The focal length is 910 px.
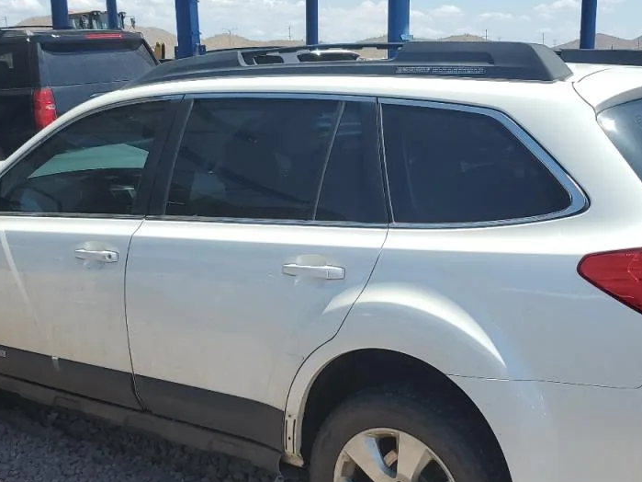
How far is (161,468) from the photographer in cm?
414

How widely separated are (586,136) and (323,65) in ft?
3.77

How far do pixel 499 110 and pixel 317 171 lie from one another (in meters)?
0.71

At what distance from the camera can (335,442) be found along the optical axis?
3031mm

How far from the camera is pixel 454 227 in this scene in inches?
112

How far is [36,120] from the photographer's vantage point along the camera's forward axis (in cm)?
870

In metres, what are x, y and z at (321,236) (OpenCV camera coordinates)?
(0.00, -0.01, 3.10)

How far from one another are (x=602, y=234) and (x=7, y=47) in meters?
7.70

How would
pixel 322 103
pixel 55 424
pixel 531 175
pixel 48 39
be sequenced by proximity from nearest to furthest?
pixel 531 175, pixel 322 103, pixel 55 424, pixel 48 39

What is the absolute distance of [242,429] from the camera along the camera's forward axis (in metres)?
3.35

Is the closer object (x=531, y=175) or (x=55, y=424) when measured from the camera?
(x=531, y=175)

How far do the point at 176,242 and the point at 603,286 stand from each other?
167 cm

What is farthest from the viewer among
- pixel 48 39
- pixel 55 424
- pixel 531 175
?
pixel 48 39

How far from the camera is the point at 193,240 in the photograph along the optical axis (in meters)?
3.44

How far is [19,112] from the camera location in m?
8.84

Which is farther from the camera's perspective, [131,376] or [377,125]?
[131,376]

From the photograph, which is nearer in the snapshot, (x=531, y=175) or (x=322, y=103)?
(x=531, y=175)

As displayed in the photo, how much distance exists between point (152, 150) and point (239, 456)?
1298 millimetres

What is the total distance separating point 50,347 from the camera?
3.99m

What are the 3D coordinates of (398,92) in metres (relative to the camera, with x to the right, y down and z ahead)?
(0.26, -0.50, 3.10)

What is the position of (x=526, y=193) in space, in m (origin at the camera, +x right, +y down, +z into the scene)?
(0.62, -0.14, 2.75)

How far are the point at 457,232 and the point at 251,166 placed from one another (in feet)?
3.15

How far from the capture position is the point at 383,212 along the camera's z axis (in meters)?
3.02
